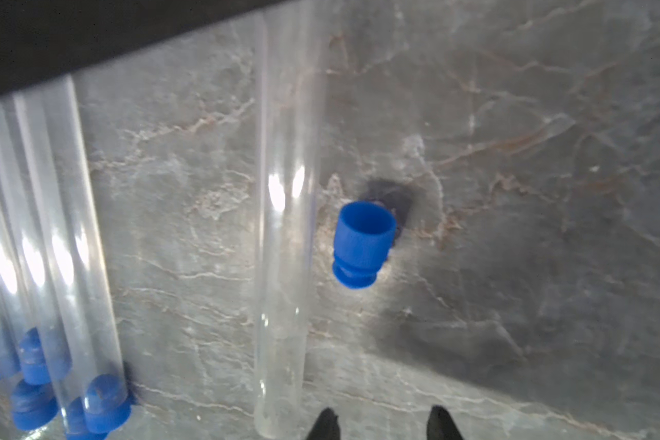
In the real world, how wide is the loose blue stopper (centimetres)?
about 1.5 centimeters
At what distance from the camera does the loose blue stopper appear (centimetres)?
about 8.5 centimeters
